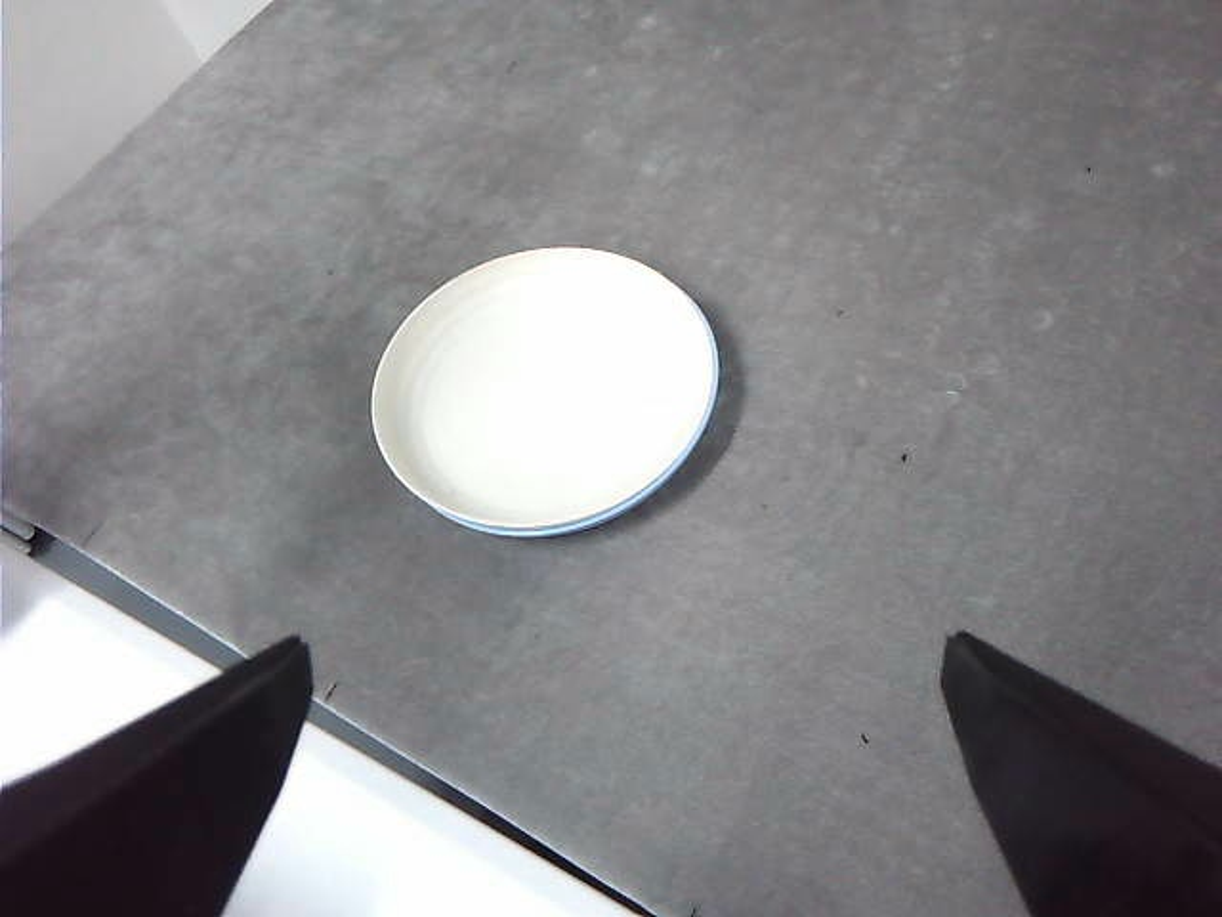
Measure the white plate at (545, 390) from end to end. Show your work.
Real size ≈ 21.7 cm
Edges: (373, 392), (715, 392)
Size in the image = 715 - 373 = 342 px
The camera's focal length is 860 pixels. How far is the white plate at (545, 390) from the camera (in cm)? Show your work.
Distance = focal length × real size / size in the image = 860 × 21.7 / 342 = 54.6 cm
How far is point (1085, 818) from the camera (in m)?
0.090
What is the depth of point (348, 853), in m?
0.414
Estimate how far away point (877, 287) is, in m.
0.522
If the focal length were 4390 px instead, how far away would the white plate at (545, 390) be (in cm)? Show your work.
Distance = focal length × real size / size in the image = 4390 × 21.7 / 342 = 278.5 cm
